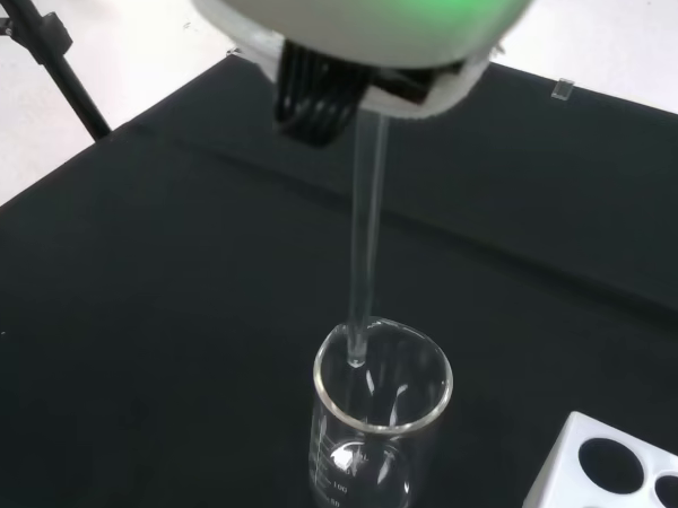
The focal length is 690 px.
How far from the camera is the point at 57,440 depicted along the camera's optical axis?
404mm

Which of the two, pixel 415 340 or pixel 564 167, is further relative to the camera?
pixel 564 167

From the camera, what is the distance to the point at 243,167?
623 millimetres

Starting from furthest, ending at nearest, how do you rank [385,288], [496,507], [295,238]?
[295,238] > [385,288] > [496,507]

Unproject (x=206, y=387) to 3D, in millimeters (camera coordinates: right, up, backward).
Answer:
(-84, -85, -438)

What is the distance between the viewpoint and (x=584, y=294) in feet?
1.728

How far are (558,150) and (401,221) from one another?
0.677ft

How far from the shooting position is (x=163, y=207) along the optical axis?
572 millimetres

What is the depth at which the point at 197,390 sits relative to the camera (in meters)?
0.437

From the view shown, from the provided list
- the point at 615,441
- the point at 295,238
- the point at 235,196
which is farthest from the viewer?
the point at 235,196

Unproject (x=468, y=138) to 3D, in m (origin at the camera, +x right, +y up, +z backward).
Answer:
(0.129, 0.116, -0.686)

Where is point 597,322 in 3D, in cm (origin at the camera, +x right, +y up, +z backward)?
(18.9, -5.0, -50.5)

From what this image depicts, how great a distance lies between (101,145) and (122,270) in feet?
0.568

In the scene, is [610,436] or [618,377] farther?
[618,377]

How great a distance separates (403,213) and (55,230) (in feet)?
0.914

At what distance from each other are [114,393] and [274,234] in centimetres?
18.3

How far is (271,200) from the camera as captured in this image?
589 mm

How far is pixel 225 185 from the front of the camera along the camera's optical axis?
60.1cm

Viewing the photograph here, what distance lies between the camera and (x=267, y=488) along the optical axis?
15.35 inches

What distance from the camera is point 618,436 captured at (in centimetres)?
32.9

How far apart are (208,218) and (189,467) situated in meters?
0.227

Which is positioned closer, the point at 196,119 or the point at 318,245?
the point at 318,245

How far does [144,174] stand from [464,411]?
1.128ft
